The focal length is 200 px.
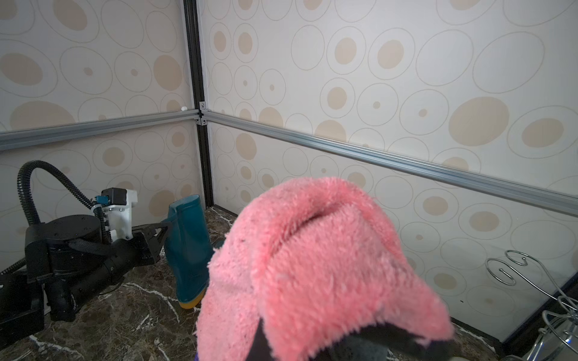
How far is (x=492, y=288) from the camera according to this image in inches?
22.70

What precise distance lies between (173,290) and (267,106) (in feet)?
2.06

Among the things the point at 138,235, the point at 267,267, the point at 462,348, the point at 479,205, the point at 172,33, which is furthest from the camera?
the point at 172,33

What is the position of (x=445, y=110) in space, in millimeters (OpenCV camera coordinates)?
(380, -154, 485)

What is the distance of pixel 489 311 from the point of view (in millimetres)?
601

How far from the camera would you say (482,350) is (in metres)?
0.56

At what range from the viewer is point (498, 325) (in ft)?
1.97

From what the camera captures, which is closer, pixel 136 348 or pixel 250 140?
pixel 136 348

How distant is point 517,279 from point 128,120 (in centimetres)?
117.7

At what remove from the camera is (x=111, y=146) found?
2.006ft

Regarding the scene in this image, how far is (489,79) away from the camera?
43.3cm

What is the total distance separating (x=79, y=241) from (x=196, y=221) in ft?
1.01

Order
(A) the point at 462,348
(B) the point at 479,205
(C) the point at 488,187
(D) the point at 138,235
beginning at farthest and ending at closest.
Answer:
(A) the point at 462,348
(B) the point at 479,205
(C) the point at 488,187
(D) the point at 138,235

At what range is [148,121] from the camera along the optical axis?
658mm

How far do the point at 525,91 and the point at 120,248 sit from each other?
0.83m

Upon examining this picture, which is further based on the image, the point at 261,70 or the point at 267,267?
the point at 261,70

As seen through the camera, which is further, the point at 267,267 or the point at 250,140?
the point at 250,140

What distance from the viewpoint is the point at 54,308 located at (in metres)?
0.27

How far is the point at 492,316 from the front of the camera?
0.60 metres

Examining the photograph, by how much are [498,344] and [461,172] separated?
1.694 feet

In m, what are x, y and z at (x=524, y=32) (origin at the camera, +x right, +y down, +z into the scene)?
(0.457, -0.265, 0.389)

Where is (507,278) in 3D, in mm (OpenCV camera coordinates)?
(600, 254, 551)

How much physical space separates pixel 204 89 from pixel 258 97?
0.865 feet
